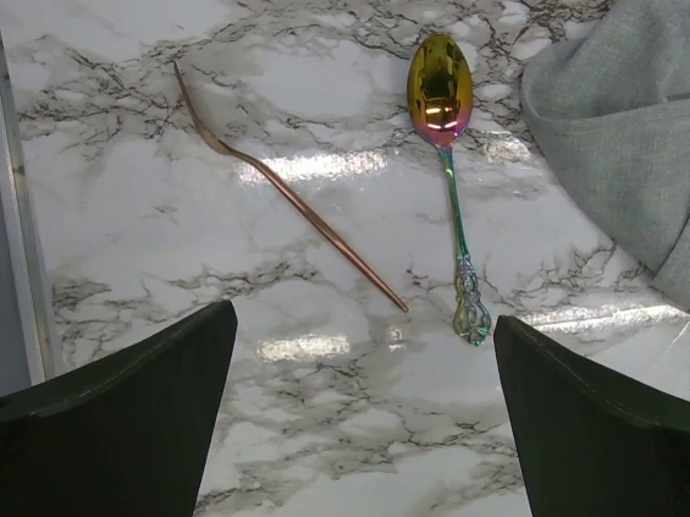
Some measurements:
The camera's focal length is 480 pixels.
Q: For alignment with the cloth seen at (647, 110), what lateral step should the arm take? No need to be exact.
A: 17 cm right.
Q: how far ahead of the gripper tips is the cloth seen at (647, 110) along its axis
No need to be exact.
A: 17 cm.
